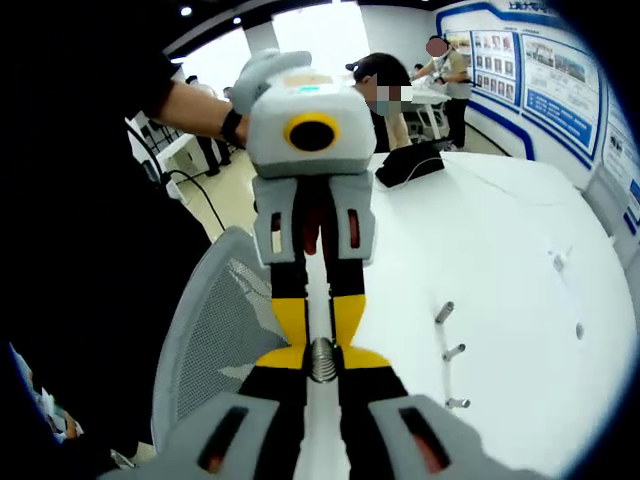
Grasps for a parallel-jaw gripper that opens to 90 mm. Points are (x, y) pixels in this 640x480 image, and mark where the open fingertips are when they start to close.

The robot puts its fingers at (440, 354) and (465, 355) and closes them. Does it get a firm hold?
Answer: Yes

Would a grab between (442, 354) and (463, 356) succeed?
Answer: Yes

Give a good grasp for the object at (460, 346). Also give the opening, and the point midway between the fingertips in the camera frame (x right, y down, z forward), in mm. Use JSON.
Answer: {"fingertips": [[442, 353], [463, 352]], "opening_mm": 33, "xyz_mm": [176, 143, 220]}

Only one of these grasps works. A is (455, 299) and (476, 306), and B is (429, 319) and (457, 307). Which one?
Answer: B

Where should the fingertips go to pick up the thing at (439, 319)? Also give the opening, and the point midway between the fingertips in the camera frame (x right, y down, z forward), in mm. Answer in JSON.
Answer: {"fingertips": [[435, 307], [452, 321]], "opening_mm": 37, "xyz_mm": [174, 97, 260]}

